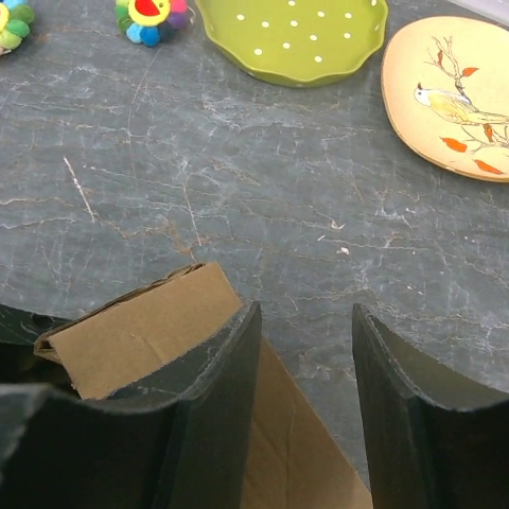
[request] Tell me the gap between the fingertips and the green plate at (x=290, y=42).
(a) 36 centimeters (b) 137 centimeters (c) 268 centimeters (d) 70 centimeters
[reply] a
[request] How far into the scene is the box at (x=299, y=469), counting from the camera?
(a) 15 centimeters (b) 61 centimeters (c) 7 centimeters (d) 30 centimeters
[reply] a
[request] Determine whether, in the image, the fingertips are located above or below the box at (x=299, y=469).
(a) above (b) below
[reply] a
